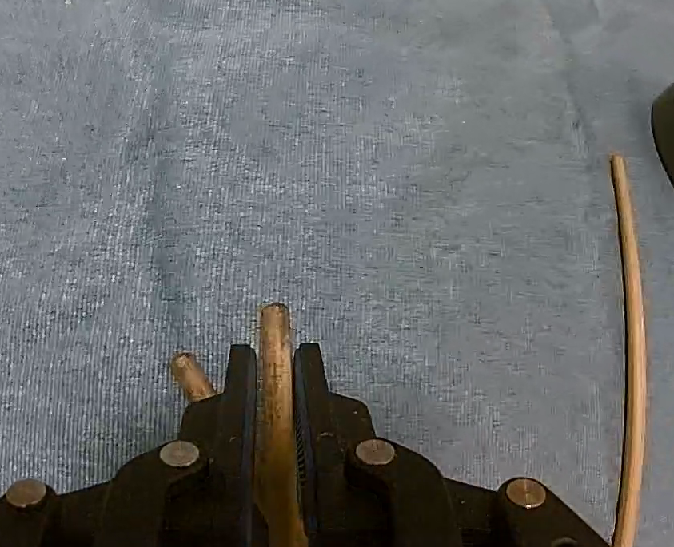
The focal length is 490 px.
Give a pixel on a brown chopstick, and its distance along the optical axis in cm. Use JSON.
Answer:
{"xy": [272, 325], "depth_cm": 12.7}

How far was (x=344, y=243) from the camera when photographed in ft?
0.473

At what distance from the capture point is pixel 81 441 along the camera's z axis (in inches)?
4.41

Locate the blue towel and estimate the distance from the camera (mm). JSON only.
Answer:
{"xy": [190, 85], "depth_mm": 146}

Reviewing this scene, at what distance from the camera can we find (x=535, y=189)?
167 mm

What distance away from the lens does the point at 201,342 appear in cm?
12.7

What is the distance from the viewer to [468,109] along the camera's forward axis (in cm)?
17.0

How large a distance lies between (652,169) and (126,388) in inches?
8.97

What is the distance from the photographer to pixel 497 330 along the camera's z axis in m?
0.149

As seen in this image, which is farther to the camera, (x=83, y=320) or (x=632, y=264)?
(x=632, y=264)

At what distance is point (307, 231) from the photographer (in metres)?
0.143

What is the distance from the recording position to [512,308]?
15.2cm

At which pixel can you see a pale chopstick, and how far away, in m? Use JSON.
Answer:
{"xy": [634, 341], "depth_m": 0.157}

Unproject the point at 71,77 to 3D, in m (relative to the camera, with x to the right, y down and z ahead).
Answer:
(-0.088, -0.065, 0.137)

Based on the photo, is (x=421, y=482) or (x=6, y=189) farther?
(x=6, y=189)

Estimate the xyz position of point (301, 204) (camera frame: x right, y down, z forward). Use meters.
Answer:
(-0.011, -0.021, 0.144)

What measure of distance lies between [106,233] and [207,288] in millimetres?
34

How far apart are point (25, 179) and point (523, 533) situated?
0.153 m

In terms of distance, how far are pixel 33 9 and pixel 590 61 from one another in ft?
0.810

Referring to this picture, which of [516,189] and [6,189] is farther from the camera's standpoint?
[516,189]
